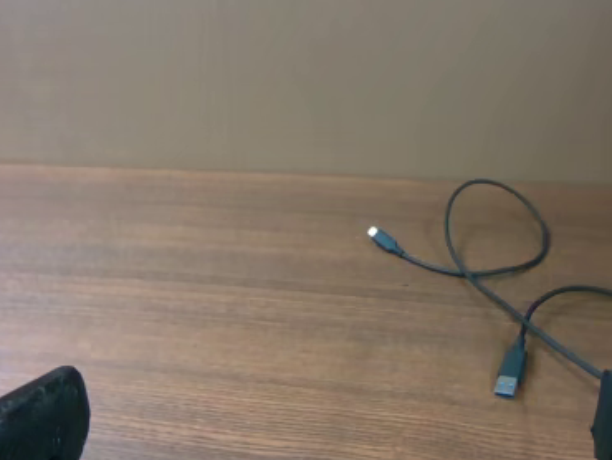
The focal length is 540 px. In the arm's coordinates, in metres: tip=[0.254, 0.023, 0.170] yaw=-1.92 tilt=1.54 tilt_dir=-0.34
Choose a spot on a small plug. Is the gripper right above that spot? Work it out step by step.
Small plug: pixel (511, 371)
Going straight down, the gripper lands: below the image
Offset right in the image ≈ 0.099 m
Offset up in the image ≈ 0.186 m
Image right, in the arm's axes = (cos(yaw), sin(yaw)) = (cos(-1.92), sin(-1.92)) = (-0.342, -0.940)
Image up, in the arm's axes = (-sin(yaw), cos(yaw)) = (0.940, -0.342)
Move = offset right × image right + offset up × image up = 0.099 × (-0.342, -0.940) + 0.186 × (0.940, -0.342) = (0.141, -0.157) m
Goal = tip + move = (0.254, 0.023) + (0.141, -0.157) = (0.395, -0.134) m
Distance to move = √(0.141² + (-0.157)²) = 0.211 m
Lined up (within 0.02 m)? 0.211 ≥ 0.02, so no
